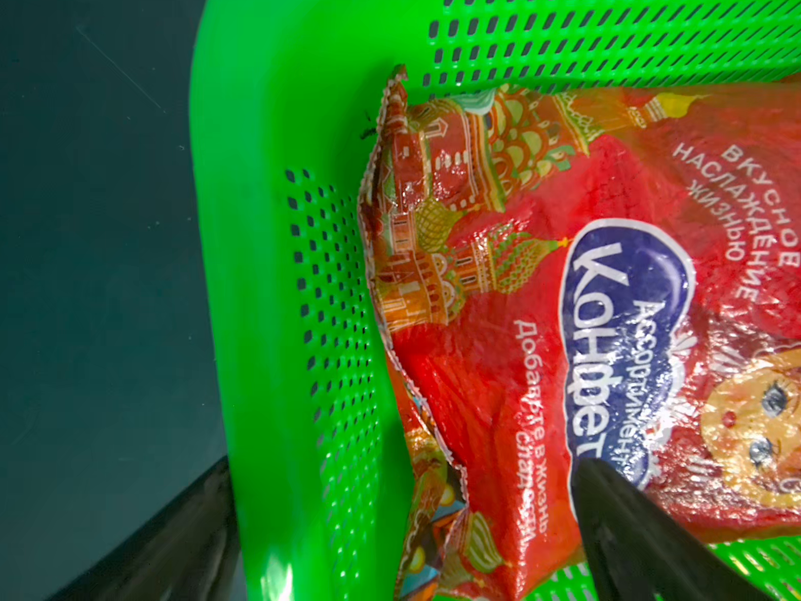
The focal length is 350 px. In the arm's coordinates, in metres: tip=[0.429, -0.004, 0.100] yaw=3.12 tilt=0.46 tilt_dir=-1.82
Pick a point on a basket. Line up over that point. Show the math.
Basket: pixel (300, 52)
Going straight down, the gripper lands at: (402, 416)
Offset right in the image ≈ -0.028 m
Offset up in the image ≈ 0.108 m
Image right, in the arm's axes = (cos(yaw), sin(yaw)) = (cos(3.12), sin(3.12)) = (-1.000, 0.022)
Image up, in the arm's axes = (-sin(yaw), cos(yaw)) = (-0.022, -1.000)
Move = offset right * image right + offset up * image up = -0.028 * (-1.000, 0.022) + 0.108 * (-0.022, -1.000) = (0.026, -0.109) m
Goal = tip + move = (0.429, -0.004) + (0.026, -0.109) = (0.455, -0.113) m
Distance to move = sqrt(0.026^2 + (-0.109)^2) = 0.112 m
Lined up before moving (within 0.02 m)? 0.112 >= 0.02, so no
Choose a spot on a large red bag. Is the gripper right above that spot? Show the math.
Large red bag: pixel (621, 270)
Going straight down, the gripper lands at: (402, 416)
Offset right in the image ≈ 0.076 m
Offset up in the image ≈ 0.055 m
Image right, in the arm's axes = (cos(yaw), sin(yaw)) = (cos(3.12), sin(3.12)) = (-1.000, 0.022)
Image up, in the arm's axes = (-sin(yaw), cos(yaw)) = (-0.022, -1.000)
Move = offset right * image right + offset up * image up = 0.076 * (-1.000, 0.022) + 0.055 * (-0.022, -1.000) = (-0.077, -0.053) m
Goal = tip + move = (0.429, -0.004) + (-0.077, -0.053) = (0.352, -0.057) m
Distance to move = sqrt((-0.077)^2 + (-0.053)^2) = 0.093 m
Lined up (within 0.02 m)? 0.093 >= 0.02, so no
